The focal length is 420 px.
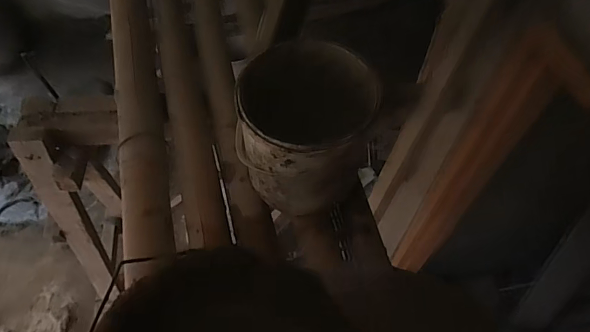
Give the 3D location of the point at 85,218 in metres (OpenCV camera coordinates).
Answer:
(-0.485, 0.122, 0.966)

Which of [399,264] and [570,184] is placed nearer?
[399,264]

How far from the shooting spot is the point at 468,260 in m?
2.276

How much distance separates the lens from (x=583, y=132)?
5.169ft

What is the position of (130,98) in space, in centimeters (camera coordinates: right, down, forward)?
(-29.9, -12.3, 76.0)

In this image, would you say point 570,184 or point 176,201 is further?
point 570,184

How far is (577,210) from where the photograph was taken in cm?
174.9

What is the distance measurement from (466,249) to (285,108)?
1950mm

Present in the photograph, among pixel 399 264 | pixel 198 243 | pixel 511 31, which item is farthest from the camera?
pixel 399 264

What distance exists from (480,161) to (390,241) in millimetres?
521

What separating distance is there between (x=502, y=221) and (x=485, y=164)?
1.262 meters

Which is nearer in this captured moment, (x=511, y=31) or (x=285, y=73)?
(x=285, y=73)

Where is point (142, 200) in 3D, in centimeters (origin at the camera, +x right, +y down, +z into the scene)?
(-22.8, 5.2, 62.9)

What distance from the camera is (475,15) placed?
27.07 inches

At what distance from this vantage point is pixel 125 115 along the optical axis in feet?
2.421

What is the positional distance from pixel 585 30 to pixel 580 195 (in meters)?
1.374

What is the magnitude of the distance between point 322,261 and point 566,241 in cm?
170.9

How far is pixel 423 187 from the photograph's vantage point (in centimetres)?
125.3

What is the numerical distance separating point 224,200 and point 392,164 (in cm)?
48.8

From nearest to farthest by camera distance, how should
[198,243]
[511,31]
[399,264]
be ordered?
[198,243], [511,31], [399,264]

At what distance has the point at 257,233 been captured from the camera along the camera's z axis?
0.621 metres

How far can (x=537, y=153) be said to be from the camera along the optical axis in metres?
1.769

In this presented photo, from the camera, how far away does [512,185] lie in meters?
1.920
